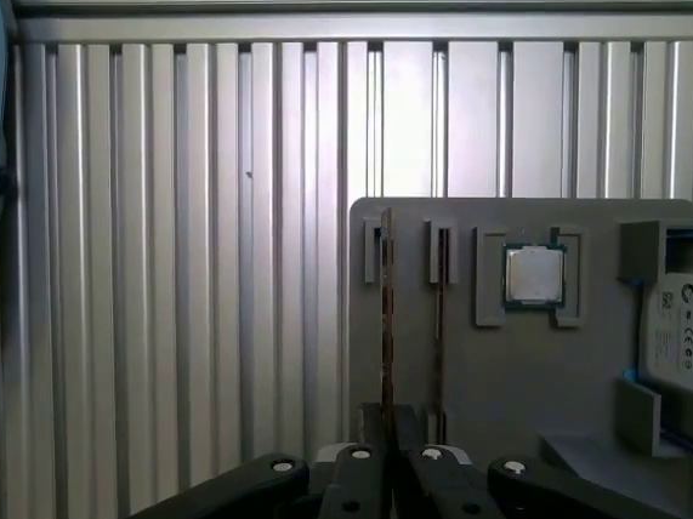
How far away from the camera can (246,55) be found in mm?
296

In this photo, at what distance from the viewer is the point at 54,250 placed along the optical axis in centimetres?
29.7

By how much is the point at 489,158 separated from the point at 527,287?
0.264ft

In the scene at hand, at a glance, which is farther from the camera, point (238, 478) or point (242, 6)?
point (242, 6)

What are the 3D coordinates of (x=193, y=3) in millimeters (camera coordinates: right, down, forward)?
(-92, -155, 292)

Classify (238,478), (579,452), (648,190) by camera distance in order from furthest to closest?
1. (648,190)
2. (579,452)
3. (238,478)

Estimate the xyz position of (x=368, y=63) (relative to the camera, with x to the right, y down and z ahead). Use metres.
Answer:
(0.013, -0.118, 0.291)

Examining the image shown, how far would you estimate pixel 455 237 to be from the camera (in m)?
0.260

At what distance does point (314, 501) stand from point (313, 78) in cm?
25.1

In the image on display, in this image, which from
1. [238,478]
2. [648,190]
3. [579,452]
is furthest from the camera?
[648,190]

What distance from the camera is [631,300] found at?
10.99 inches

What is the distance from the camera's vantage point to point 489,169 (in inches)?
11.31

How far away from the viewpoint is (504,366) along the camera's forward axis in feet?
0.928

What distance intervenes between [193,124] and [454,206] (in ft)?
0.542

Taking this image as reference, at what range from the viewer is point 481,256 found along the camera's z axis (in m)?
0.272

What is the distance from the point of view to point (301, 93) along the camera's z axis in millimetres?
292

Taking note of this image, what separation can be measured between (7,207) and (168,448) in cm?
17.9

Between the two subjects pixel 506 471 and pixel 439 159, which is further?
pixel 439 159

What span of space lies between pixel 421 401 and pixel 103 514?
0.214 meters

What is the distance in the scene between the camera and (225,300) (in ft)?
0.966

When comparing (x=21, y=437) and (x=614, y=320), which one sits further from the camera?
(x=21, y=437)

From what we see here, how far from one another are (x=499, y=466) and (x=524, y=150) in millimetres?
225

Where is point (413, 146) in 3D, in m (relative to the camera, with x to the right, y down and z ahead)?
(0.040, -0.068, 0.289)
